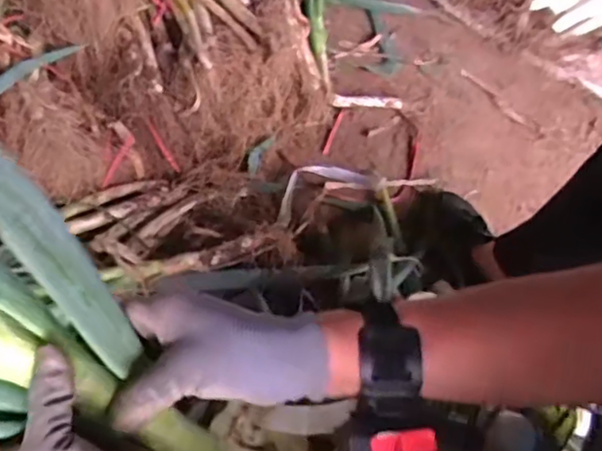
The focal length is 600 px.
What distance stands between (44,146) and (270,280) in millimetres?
397

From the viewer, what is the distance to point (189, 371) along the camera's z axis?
1.165 ft

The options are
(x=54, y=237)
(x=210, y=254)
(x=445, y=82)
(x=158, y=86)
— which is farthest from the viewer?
(x=445, y=82)

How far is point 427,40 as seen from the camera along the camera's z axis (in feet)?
4.166

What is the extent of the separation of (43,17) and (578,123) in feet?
3.267

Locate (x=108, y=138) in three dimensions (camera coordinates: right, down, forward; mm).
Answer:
(-326, -147, 980)

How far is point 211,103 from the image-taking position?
981 mm

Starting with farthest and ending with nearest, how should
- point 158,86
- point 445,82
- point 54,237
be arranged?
point 445,82 → point 158,86 → point 54,237

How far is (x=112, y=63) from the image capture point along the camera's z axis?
0.972m

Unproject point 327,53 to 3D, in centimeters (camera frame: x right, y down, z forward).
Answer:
(5.1, -34.7, 119.1)

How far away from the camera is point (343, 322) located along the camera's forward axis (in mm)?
376

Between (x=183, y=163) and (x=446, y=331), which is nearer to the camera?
(x=446, y=331)

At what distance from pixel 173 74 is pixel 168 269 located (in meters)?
0.356

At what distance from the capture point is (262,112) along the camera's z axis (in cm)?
102.5

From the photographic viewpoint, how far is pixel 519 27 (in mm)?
1275

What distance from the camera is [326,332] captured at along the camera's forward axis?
37.1cm

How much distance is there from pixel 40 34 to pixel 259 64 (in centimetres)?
38.1

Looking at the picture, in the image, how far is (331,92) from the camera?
1132 millimetres

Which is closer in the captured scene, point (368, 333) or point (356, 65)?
point (368, 333)

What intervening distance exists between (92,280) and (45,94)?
649 millimetres

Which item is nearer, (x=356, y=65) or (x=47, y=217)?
(x=47, y=217)

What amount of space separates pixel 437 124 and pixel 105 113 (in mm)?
605

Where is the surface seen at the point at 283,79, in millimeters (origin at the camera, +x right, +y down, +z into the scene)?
(-31, -254, 1026)
